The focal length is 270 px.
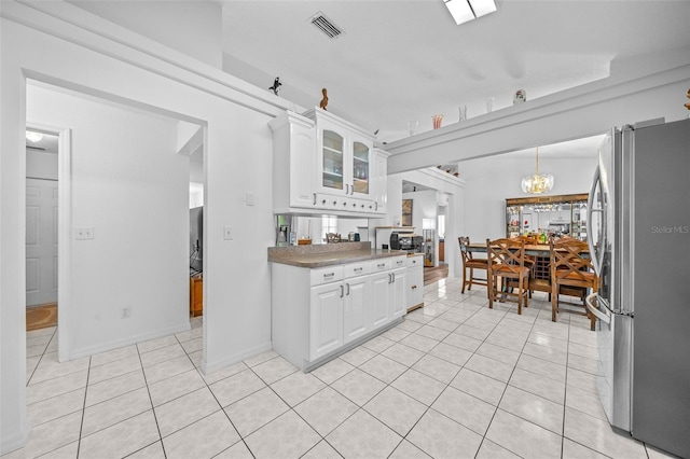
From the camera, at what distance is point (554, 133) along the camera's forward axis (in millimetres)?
2582

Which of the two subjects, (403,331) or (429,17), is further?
(403,331)

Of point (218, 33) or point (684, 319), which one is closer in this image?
point (684, 319)

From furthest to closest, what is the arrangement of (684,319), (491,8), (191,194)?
(191,194) → (491,8) → (684,319)

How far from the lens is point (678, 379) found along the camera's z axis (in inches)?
52.7

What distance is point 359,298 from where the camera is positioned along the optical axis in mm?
2529

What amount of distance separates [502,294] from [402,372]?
8.98 ft

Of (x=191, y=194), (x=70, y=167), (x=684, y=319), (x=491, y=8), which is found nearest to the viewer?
(x=684, y=319)

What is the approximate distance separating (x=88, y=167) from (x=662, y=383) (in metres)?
4.33

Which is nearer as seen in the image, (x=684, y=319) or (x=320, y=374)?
(x=684, y=319)

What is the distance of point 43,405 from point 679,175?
12.7 feet

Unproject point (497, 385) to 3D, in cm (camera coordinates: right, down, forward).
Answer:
(112, 114, 196)

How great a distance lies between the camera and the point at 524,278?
12.6 ft

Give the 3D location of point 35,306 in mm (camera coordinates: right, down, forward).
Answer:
(-4604, 1145, 3971)

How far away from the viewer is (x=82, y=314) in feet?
7.88

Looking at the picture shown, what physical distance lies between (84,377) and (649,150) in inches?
155

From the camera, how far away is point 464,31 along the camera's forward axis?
2.22m

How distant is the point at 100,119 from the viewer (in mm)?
2486

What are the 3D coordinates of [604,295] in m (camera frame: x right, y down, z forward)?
(1.59, 0.41, 1.64)

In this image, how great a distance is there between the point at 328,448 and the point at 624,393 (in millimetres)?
1643

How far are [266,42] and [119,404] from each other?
2987 millimetres

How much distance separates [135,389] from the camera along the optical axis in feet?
6.21

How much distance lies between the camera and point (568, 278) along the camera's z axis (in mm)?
3357
